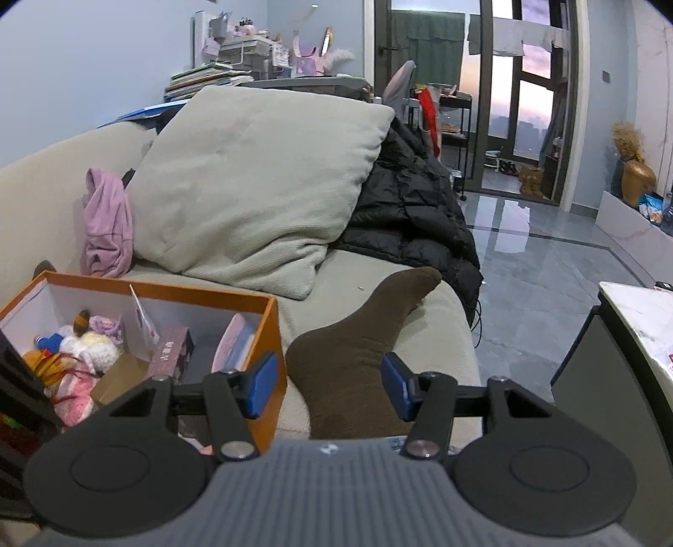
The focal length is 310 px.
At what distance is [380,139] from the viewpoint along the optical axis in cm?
51.9

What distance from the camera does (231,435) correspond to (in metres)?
0.061

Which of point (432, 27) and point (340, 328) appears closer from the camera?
point (340, 328)

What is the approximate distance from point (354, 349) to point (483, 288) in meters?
1.063

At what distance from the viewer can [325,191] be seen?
1.446ft

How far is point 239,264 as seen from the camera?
0.414 metres

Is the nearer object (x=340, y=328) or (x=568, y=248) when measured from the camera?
(x=340, y=328)

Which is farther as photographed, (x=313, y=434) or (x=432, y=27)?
(x=432, y=27)

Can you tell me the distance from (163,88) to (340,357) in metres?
1.209

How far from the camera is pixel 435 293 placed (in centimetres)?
45.4

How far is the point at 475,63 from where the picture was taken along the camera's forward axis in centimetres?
216.0

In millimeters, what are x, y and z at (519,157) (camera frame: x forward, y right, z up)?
(2985, 2168, 1466)

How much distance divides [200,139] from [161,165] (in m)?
0.083

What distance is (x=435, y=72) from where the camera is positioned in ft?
7.618

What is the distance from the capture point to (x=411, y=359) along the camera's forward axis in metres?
0.351

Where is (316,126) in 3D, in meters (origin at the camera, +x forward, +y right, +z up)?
(0.479, -0.029, 0.262)

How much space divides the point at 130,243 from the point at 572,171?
2.793m

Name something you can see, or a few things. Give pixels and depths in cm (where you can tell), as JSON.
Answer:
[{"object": "brown sock", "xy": [357, 349], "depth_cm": 28.7}, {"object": "orange box", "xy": [269, 345]}, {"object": "black jacket", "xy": [411, 210], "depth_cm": 51.3}, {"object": "lilac cloth", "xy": [107, 222], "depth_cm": 41.2}, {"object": "dark cabinet", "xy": [609, 378]}, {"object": "beige cushion", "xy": [253, 184], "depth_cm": 43.4}]
